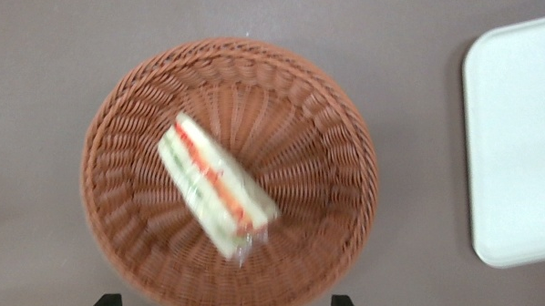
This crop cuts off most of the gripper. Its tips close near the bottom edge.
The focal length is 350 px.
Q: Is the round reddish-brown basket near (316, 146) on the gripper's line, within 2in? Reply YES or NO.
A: NO.
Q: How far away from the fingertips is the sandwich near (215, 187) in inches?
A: 5.9in.
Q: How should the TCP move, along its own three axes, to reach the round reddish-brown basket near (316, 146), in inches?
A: Go 3.1in to the right, 2.3in up and 8.9in forward.
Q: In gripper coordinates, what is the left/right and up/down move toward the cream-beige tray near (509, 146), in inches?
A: To center the cream-beige tray near (509, 146) on the tool axis, the gripper moves 11.6in to the right and 2.3in up.
